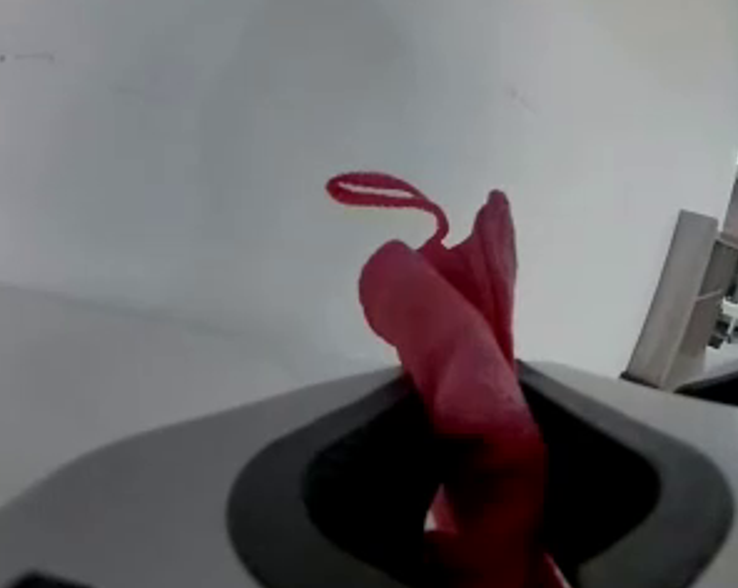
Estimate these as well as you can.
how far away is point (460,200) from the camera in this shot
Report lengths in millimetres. About 443 mm from the camera.
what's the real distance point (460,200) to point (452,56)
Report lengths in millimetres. approx 176 mm
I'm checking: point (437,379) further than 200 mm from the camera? no
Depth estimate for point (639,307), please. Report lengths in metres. Its depth is about 0.95 m.
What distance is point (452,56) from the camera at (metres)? It's roughly 0.35 m from the lens.
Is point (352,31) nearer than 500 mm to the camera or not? yes
